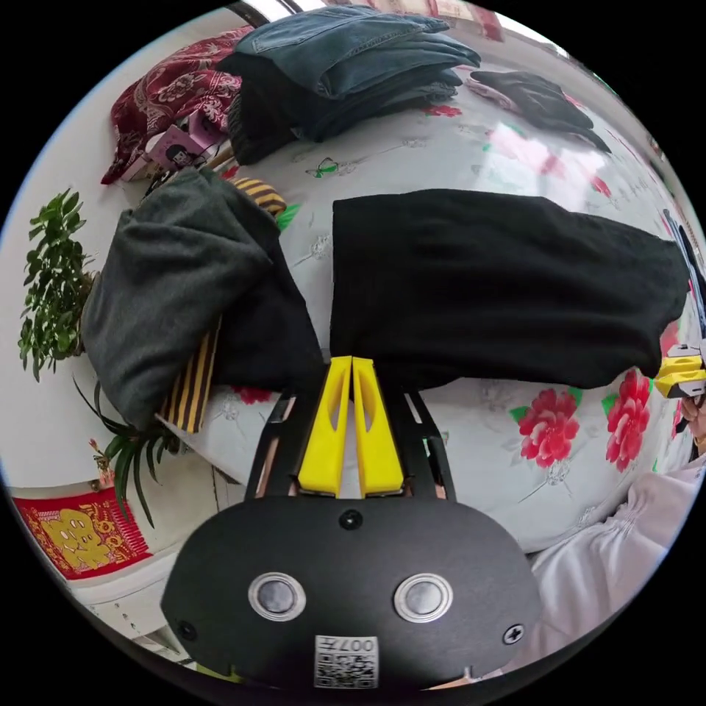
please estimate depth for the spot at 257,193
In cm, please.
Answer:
The depth is 16.5 centimetres.
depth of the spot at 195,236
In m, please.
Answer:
Roughly 0.129 metres from the viewpoint.
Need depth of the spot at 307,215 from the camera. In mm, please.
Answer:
That's 220 millimetres.
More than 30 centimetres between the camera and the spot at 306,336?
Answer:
no
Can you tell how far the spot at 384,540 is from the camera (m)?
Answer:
Its depth is about 0.041 metres.
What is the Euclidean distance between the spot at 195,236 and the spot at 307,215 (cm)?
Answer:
It's about 14.2 centimetres.
